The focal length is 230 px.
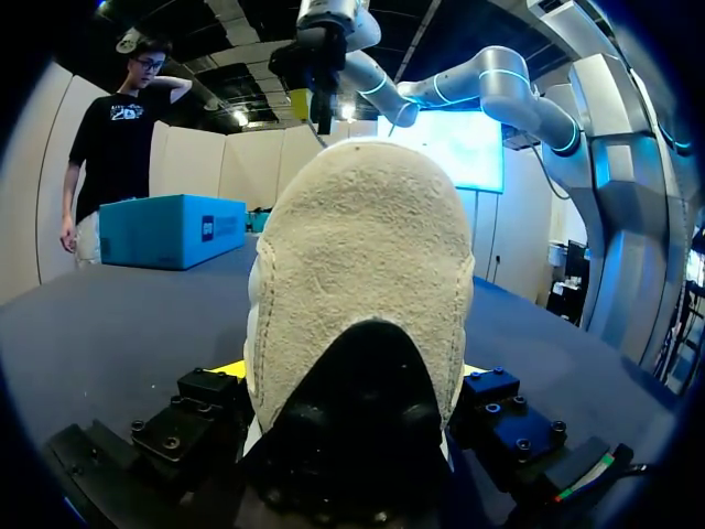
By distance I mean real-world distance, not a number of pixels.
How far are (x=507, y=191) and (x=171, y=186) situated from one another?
3.569m

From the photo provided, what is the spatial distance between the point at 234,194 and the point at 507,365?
9.508ft

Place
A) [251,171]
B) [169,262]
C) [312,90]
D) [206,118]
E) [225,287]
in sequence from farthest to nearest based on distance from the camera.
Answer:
[206,118], [251,171], [169,262], [225,287], [312,90]

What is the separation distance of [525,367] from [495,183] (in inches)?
61.70

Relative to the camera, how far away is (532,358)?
0.162 m

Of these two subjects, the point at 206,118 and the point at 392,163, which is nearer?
the point at 392,163

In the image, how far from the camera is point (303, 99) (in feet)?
0.695

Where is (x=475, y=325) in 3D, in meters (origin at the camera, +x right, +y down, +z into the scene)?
(0.148, 0.066, 0.242)

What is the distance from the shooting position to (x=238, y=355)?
156mm

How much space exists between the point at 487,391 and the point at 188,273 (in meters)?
0.430

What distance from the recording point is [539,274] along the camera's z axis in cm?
210.6

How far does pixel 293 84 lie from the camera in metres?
0.203

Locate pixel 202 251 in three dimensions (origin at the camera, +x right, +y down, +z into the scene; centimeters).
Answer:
(-31.1, -3.8, 41.7)

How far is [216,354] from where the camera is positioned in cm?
15.0

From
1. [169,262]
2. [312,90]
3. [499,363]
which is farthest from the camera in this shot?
[169,262]

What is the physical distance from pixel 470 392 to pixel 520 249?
2.752m

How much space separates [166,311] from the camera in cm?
19.6

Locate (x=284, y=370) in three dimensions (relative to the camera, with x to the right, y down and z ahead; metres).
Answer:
(-0.016, 0.025, 0.052)

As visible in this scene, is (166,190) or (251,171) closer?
(166,190)

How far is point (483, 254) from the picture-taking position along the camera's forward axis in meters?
2.148

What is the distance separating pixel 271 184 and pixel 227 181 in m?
0.625

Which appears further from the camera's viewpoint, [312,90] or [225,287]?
[225,287]

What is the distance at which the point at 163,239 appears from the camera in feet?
1.085
